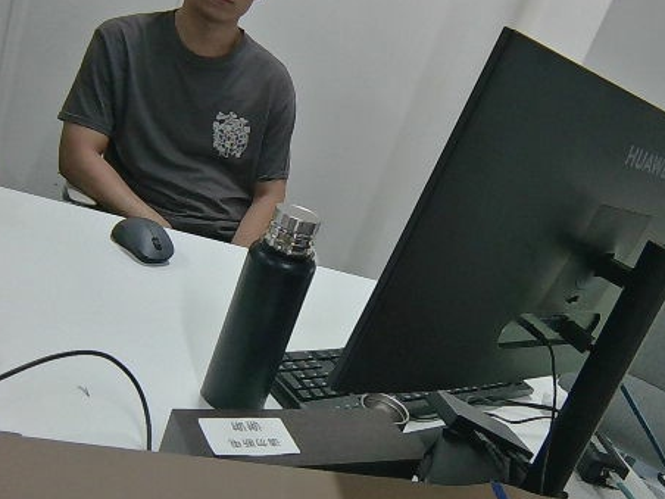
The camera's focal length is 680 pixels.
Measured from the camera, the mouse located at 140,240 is 1.00m away.
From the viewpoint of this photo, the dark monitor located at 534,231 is 0.59m away.
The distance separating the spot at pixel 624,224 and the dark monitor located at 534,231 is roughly 0.14m.
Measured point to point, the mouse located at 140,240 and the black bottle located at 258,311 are 0.38m apart.
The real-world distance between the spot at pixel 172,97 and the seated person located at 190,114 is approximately 0.05m.
